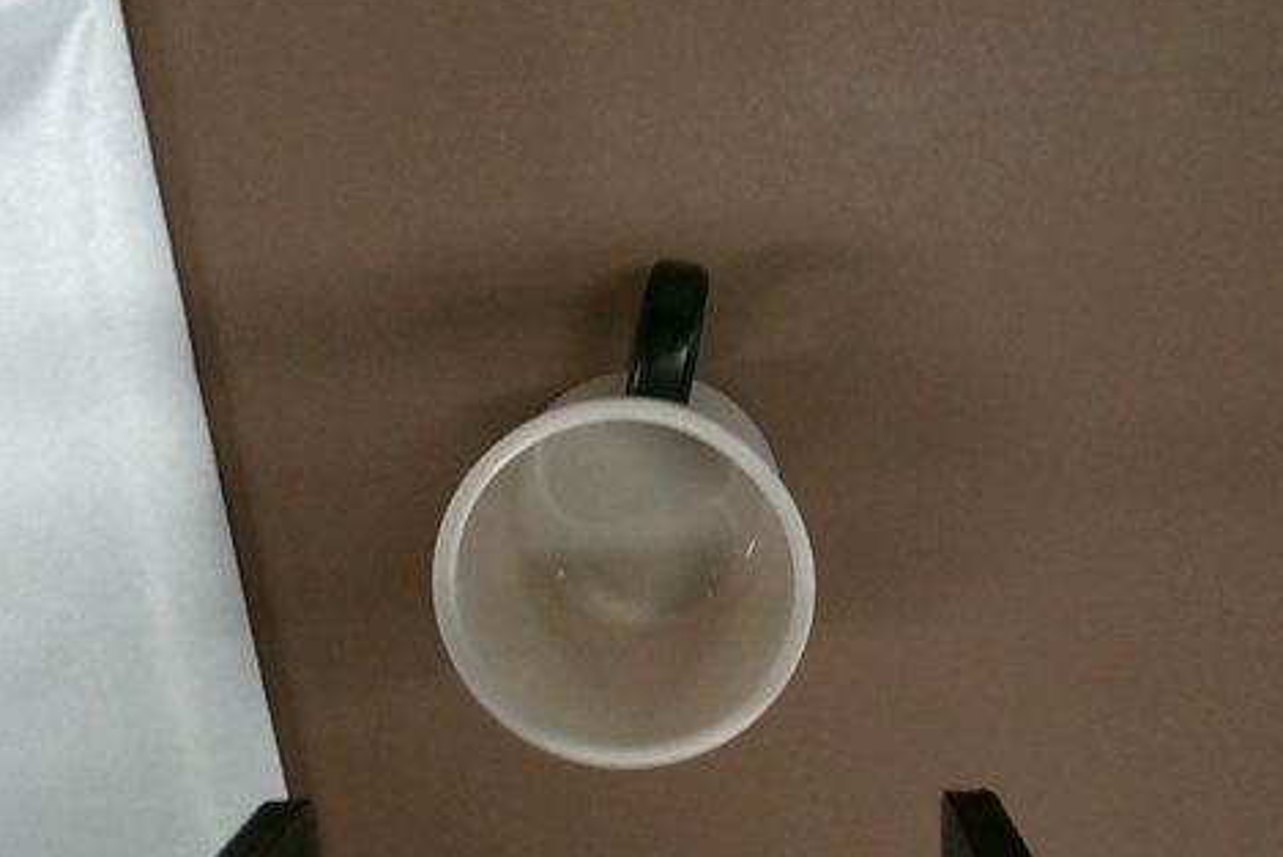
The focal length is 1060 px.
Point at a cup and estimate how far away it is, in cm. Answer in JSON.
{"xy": [622, 546], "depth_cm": 35.0}
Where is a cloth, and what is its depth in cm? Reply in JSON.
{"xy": [50, 743], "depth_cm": 36.8}
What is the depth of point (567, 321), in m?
0.34
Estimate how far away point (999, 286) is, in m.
0.33
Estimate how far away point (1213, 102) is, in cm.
31.8
